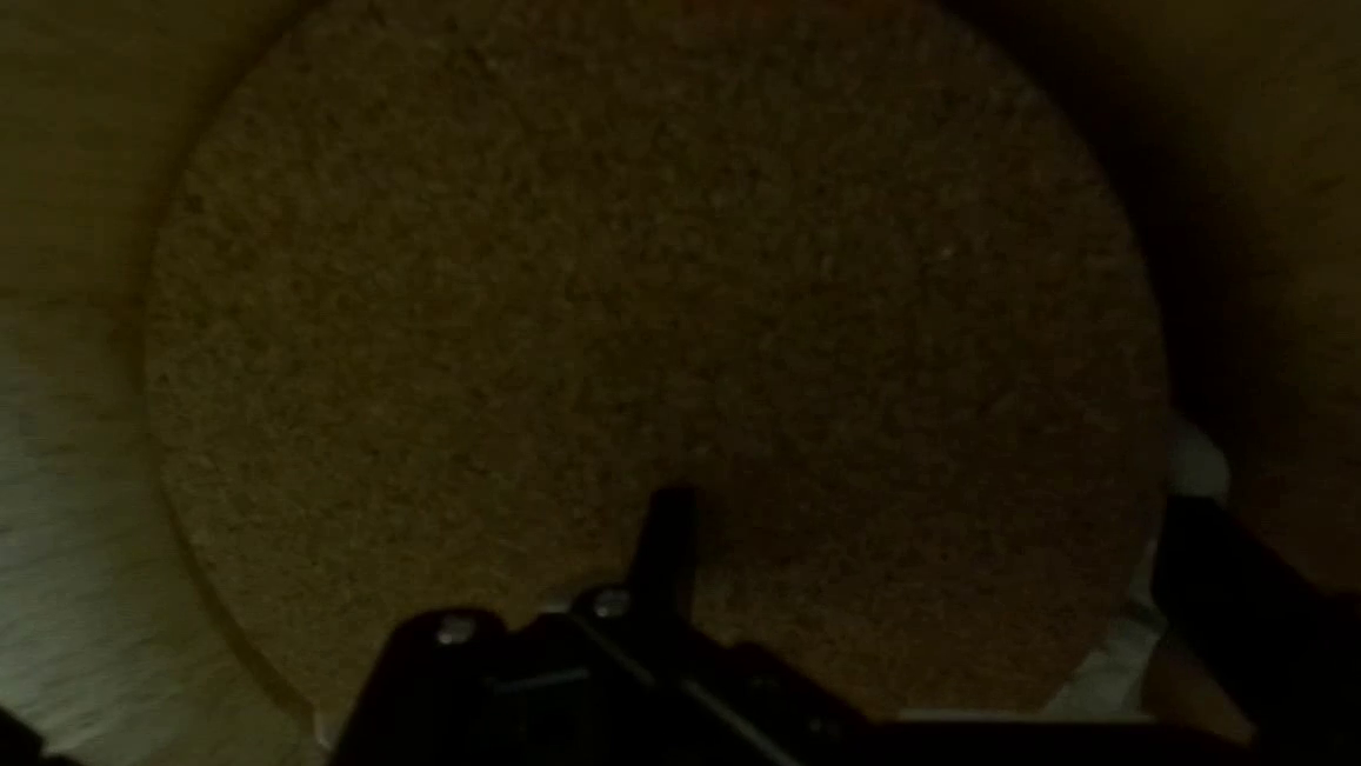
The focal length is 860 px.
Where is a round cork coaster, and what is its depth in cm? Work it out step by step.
Pixel: (659, 295)
Edges: (146, 366), (1159, 344)
Size in the image = sqrt((1159 - 146)**2 + (366 - 344)**2) = 1013 px
Physical size ~ 17.9 cm
Depth = focal length * physical size / size in the image = 860 * 17.9 / 1013 = 15.2 cm
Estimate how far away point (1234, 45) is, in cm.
12.2
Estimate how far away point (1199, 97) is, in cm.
13.3
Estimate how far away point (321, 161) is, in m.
0.14
